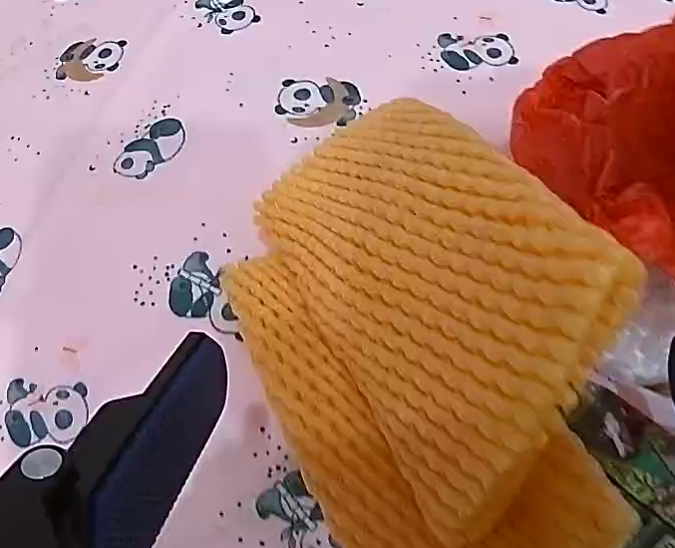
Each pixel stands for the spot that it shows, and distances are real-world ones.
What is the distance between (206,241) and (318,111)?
0.072 metres

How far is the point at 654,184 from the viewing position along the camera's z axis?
4.63 inches

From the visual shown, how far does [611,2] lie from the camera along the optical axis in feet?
0.888

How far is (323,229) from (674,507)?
0.115 m

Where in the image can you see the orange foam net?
[442, 312]

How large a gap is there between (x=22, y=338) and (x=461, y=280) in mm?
164

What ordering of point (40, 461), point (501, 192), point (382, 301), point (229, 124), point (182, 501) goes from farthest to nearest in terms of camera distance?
point (229, 124), point (182, 501), point (382, 301), point (501, 192), point (40, 461)

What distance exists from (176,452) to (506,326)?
2.44 inches

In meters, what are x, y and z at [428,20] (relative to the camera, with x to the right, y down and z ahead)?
(0.041, -0.118, 0.267)

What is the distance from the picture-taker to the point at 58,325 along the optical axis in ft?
0.672

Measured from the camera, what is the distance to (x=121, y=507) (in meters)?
0.083

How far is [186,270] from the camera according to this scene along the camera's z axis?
0.213m

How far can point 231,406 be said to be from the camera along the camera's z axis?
0.623 ft

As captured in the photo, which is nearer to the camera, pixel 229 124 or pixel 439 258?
pixel 439 258

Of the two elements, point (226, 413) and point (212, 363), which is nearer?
point (212, 363)

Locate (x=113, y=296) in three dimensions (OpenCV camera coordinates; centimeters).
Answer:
(-8.0, 1.0, 20.9)

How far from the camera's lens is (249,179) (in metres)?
0.229

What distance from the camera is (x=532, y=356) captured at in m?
0.098
